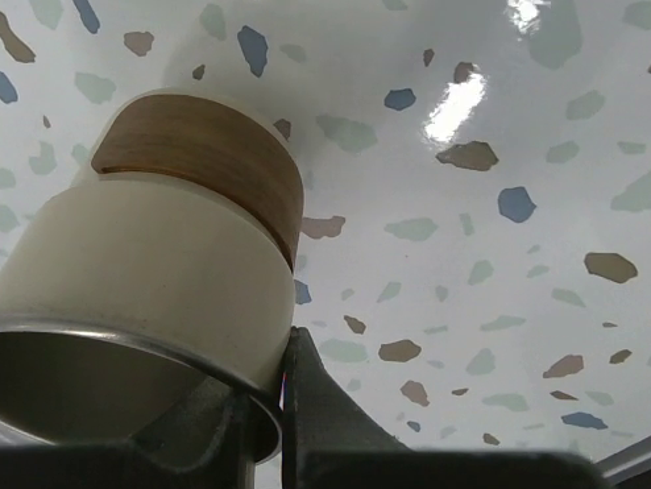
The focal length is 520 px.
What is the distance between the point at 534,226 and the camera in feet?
0.61

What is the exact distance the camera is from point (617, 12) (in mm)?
139

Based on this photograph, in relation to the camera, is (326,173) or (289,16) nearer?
(289,16)

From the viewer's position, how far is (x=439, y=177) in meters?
0.18

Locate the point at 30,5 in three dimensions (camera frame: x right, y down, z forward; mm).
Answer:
(-98, -79, 166)

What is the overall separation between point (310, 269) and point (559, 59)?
0.399ft

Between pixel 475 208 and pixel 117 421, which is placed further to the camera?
pixel 475 208

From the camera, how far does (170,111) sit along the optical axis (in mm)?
125

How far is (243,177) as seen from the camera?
122 mm

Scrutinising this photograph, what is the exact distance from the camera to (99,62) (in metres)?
0.17

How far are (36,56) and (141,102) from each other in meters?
0.08

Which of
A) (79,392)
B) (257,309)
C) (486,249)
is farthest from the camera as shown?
(486,249)

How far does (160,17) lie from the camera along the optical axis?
0.16m

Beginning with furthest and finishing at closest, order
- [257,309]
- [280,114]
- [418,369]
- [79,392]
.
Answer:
[418,369], [280,114], [79,392], [257,309]

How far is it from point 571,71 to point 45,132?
0.19 metres

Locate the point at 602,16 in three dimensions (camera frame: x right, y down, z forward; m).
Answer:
(0.075, -0.061, 0.140)

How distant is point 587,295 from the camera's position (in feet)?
0.67

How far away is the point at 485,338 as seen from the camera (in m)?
0.23

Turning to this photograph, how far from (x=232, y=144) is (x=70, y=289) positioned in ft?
0.17

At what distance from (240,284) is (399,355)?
158 mm

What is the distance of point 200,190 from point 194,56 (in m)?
0.08

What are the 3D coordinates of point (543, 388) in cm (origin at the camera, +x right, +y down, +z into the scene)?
(10.3, 6.8, 24.5)

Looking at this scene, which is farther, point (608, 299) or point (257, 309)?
point (608, 299)
